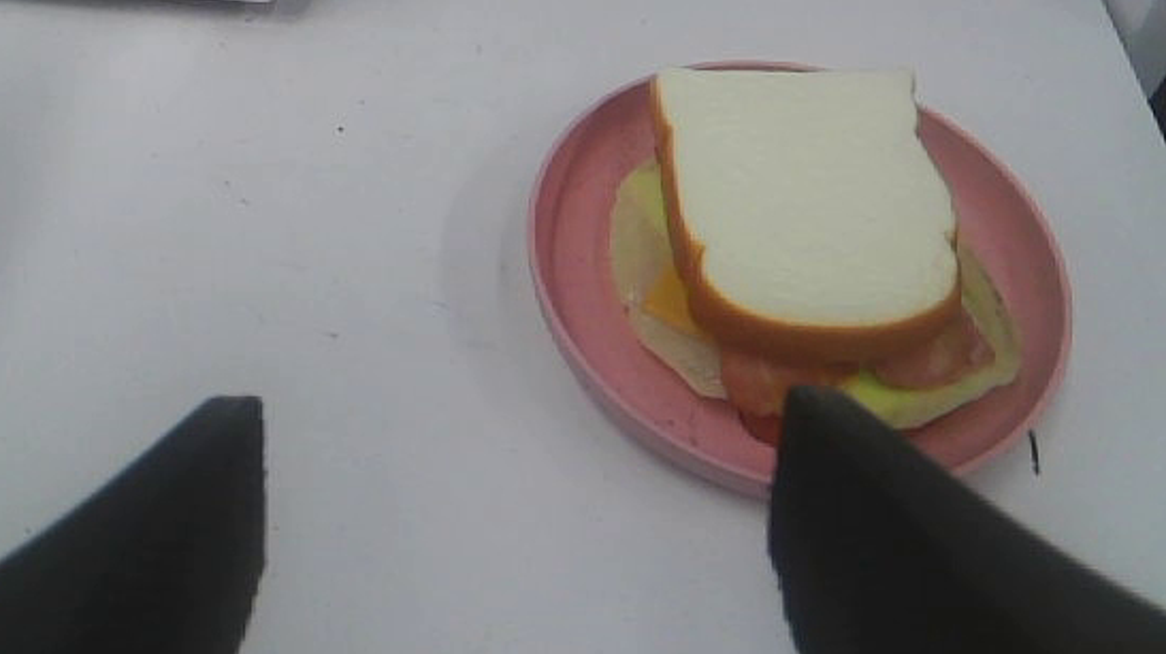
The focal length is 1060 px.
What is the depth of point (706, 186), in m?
0.404
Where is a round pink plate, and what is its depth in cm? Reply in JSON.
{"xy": [691, 429], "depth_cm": 39.1}
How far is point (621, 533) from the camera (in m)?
0.373
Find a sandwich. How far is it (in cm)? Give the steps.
Pixel: (785, 248)
Endpoints: (627, 316), (945, 186)
Span in pixels = √((945 − 627)² + (316 − 186)²) = 344 px
Real span ≈ 13.0 cm
Depth = focal length × real span ÷ span in pixels = 1060 × 13.0 ÷ 344 = 40.1 cm
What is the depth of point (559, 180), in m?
0.454
